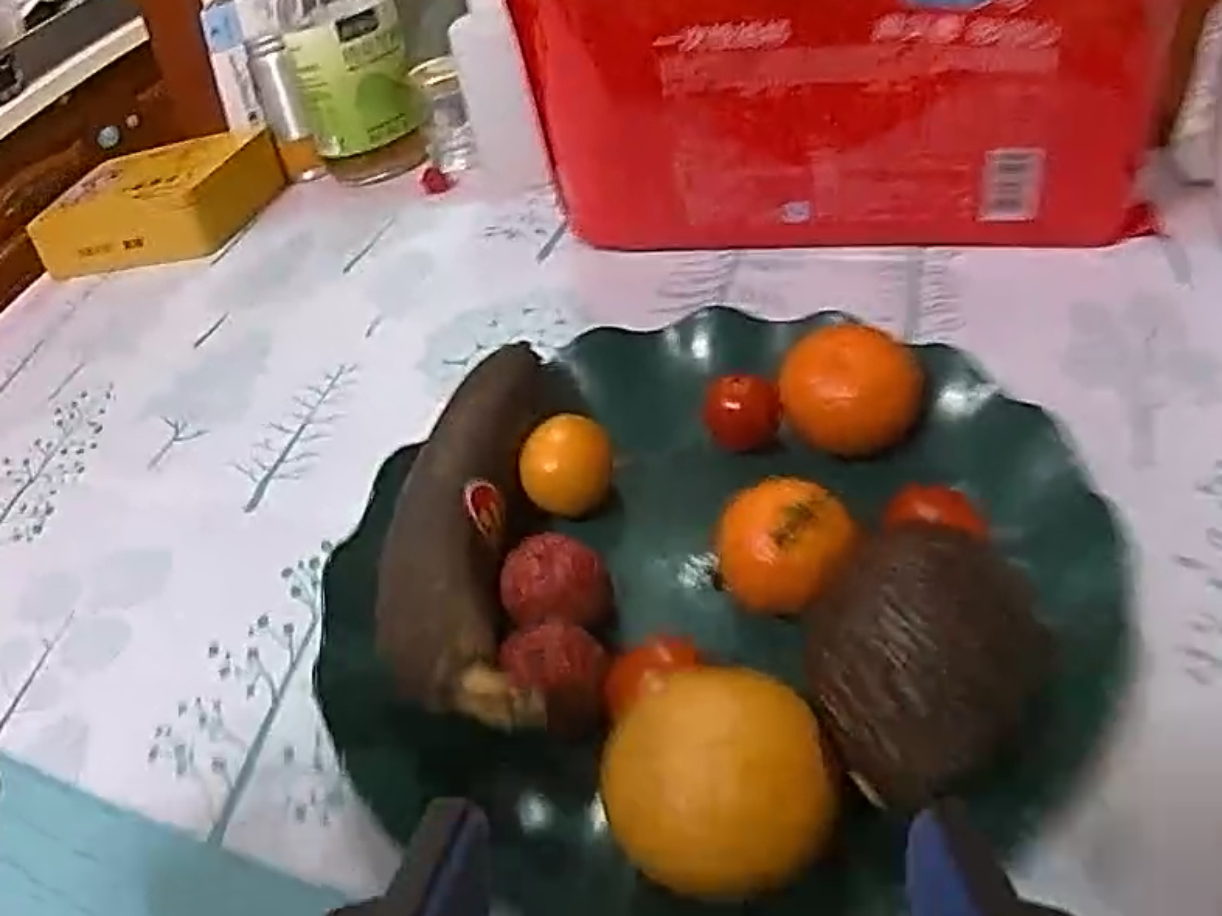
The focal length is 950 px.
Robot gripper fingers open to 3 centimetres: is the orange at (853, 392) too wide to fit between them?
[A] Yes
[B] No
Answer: [A]
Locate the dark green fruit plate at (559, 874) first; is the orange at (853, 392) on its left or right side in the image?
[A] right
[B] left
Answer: [A]
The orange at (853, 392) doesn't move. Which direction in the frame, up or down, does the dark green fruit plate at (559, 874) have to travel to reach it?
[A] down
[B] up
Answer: [B]
